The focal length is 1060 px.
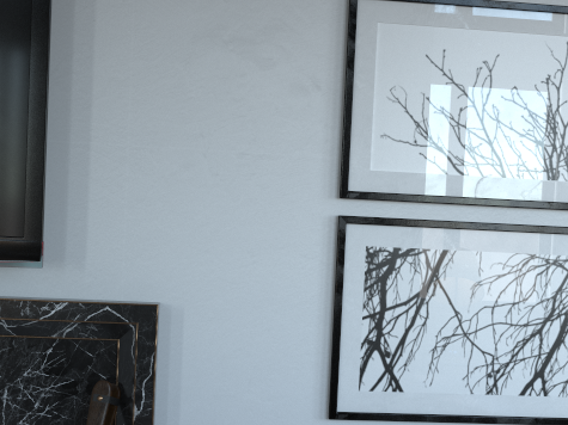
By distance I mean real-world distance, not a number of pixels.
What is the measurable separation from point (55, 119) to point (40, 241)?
0.32 meters

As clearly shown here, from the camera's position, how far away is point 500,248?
8.86ft

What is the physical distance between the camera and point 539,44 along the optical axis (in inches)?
106

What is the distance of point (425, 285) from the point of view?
8.83 feet

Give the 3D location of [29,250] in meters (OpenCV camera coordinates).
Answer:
(-0.59, 0.09, 2.53)

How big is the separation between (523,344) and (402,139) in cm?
62

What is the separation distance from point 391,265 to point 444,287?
148 mm

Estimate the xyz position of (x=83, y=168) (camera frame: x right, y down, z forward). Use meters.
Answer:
(-0.49, -0.11, 2.66)

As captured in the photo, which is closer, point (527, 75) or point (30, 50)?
point (30, 50)

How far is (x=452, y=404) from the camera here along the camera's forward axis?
2.70m

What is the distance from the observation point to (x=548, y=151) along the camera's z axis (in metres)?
2.70

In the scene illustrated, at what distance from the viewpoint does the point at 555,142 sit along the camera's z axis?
2702 mm

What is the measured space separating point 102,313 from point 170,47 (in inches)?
26.6

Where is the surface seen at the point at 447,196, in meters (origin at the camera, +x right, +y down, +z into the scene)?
(0.42, -0.04, 2.69)

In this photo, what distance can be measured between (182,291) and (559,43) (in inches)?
45.3

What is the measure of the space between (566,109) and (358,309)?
75 centimetres

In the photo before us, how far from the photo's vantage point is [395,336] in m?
2.69

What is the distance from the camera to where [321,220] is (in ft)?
8.83

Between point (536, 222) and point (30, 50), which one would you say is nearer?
point (30, 50)

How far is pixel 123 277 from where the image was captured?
8.76 ft
